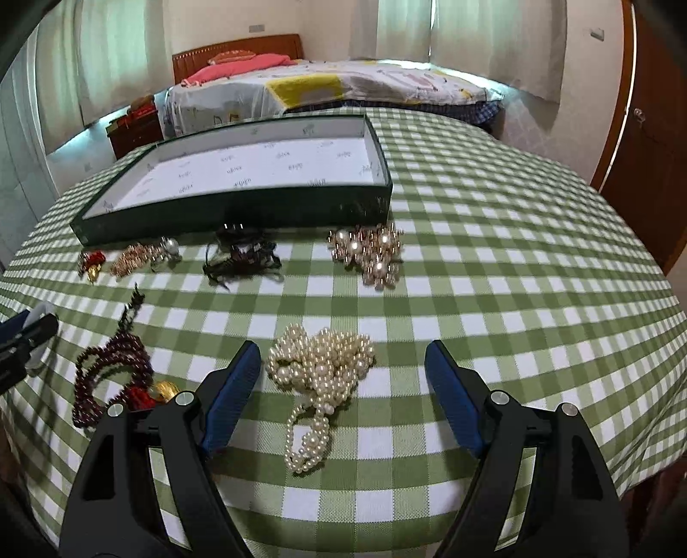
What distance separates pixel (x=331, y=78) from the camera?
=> 0.569 metres
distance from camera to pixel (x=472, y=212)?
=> 0.210 metres
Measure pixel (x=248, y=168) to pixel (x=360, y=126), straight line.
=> 0.159 metres
